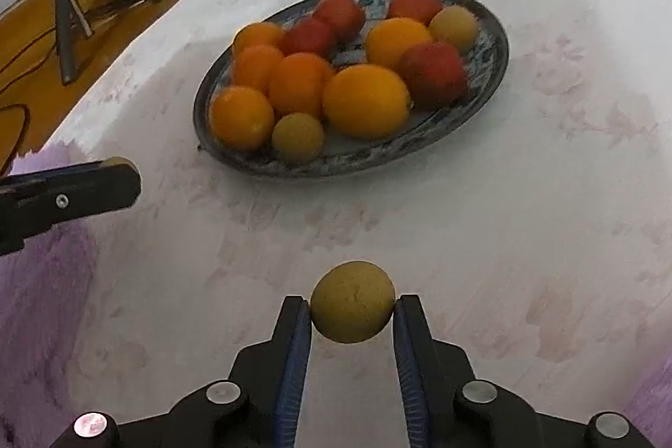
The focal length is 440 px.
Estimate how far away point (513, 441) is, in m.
0.06
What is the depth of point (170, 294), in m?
0.18
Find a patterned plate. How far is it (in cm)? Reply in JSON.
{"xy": [486, 62], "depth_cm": 21.1}
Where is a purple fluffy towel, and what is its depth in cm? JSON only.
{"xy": [16, 307], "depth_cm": 17.5}
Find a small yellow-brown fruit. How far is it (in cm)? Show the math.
Pixel: (351, 304)
Edges: (322, 334), (384, 272)
Apparent span = √((384 - 322)² + (334 - 272)²) = 88 px
Actual span ≈ 2.5 cm
Distance = focal length · actual span / apparent span = 440 · 2.5 / 88 = 12.5 cm
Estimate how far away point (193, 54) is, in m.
0.33
